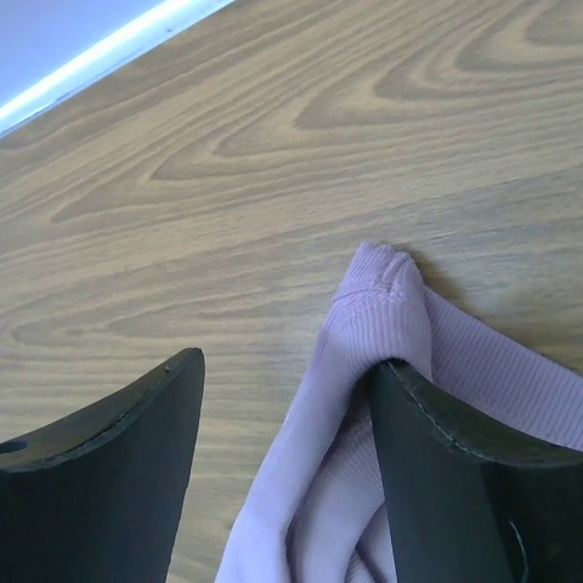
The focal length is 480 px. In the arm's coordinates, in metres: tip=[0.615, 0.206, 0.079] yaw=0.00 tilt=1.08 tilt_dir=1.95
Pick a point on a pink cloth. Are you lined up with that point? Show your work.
Pink cloth: pixel (311, 525)
Where the gripper would land if lowered straight down: (316, 355)
Gap right in the image ≈ -0.008 m
Gap up in the image ≈ -0.061 m
Image right, in the arm's axes = (cos(yaw), sin(yaw)) = (cos(0.00), sin(0.00)) = (1.000, 0.000)
Image up, in the arm's axes = (-sin(yaw), cos(yaw)) = (0.000, 1.000)
Move = gap right × image right + gap up × image up = -0.008 × (1.000, 0.000) + (-0.061) × (0.000, 1.000) = (-0.008, -0.061) m
Target = tip + move = (0.615, 0.206) + (-0.008, -0.061) = (0.607, 0.145) m
Length of the move = √((-0.008)² + (-0.061)²) = 0.062 m
Lined up (within 0.02 m)? 0.062 ≥ 0.02, so no
